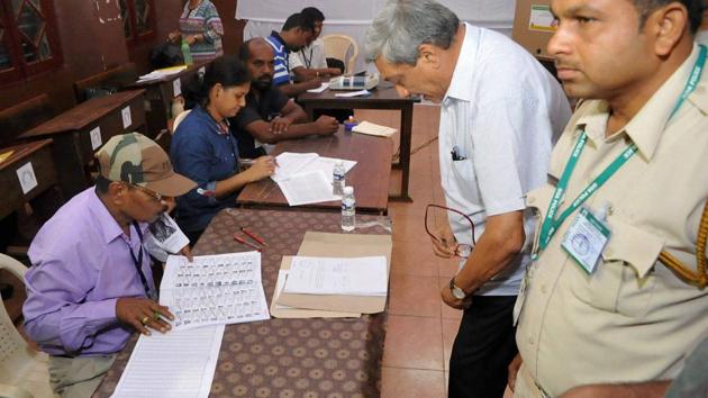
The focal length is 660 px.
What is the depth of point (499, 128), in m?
1.479
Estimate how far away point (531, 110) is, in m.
1.518
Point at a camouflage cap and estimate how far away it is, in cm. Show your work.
Pixel: (141, 164)
Opposite edges: (101, 147), (193, 188)
Size in pixels = sqrt((193 - 101)^2 + (188 - 147)^2) = 101 px
True size: about 27.1 cm
Depth = focal length * true size / size in pixels = 660 * 27.1 / 101 = 177.1 cm
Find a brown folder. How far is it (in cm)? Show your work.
Pixel: (342, 251)
Opposite edges: (296, 307), (389, 235)
Size in pixels = sqrt((389 - 296)^2 + (307 - 235)^2) = 118 px
True size: about 33.6 cm
Depth = focal length * true size / size in pixels = 660 * 33.6 / 118 = 187.9 cm
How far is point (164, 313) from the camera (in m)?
1.623
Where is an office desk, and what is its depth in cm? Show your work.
Pixel: (356, 178)
Opposite edges: (238, 195), (390, 162)
Size in pixels = sqrt((390 - 238)^2 + (195 - 162)^2) = 156 px
True size: about 58.3 cm
Depth = focal length * true size / size in pixels = 660 * 58.3 / 156 = 246.7 cm
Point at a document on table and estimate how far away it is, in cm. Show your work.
Pixel: (214, 290)
Opposite edges: (160, 292), (262, 288)
Size in pixels = sqrt((262 - 160)^2 + (292 - 288)^2) = 102 px
True size: about 26.7 cm
Depth = focal length * true size / size in pixels = 660 * 26.7 / 102 = 172.8 cm
